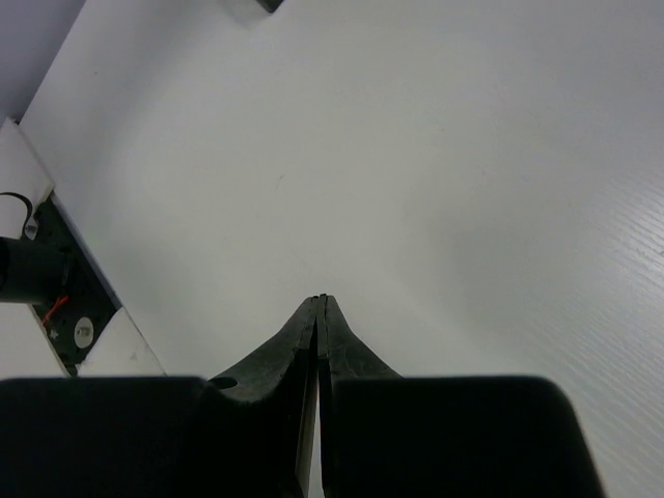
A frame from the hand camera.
1. Estimate, in the real 3D scene, the distance from pixel <11, 147> to pixel <167, 108>.
A. 21 centimetres
B. 42 centimetres
C. 15 centimetres
D. 30 centimetres
D. 30 centimetres
2. Has pixel <11, 147> got more than 25 centimetres of space between it and the camera?
A. Yes
B. No
A. Yes
3. Straight-line distance, pixel <499, 331> to pixel <338, 175>?
A. 67 centimetres
B. 15 centimetres
C. 31 centimetres
B. 15 centimetres
4. Of pixel <406, 233> and pixel <499, 331>, which has the smaller depth?
A. pixel <406, 233>
B. pixel <499, 331>
B. pixel <499, 331>
5. Say which is more distant from the camera: pixel <167, 108> or pixel <338, 175>.
A. pixel <167, 108>
B. pixel <338, 175>
A. pixel <167, 108>
6. So how far away from us is pixel <236, 47> in this picture?
A. 19 centimetres
B. 5 centimetres
C. 36 centimetres
D. 10 centimetres
C. 36 centimetres
